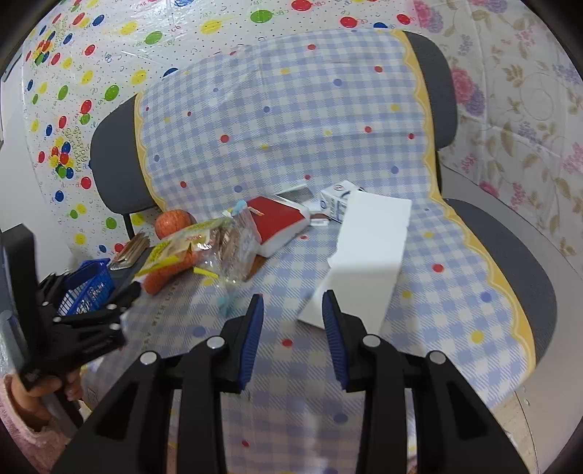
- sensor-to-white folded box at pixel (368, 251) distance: 0.256 metres
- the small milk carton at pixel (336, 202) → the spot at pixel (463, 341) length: 0.249 metres
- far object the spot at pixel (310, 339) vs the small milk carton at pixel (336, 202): the small milk carton at pixel (336, 202)
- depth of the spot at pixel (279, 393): 0.157 metres
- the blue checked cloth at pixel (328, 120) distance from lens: 0.332 metres
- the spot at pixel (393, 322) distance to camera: 0.188 metres
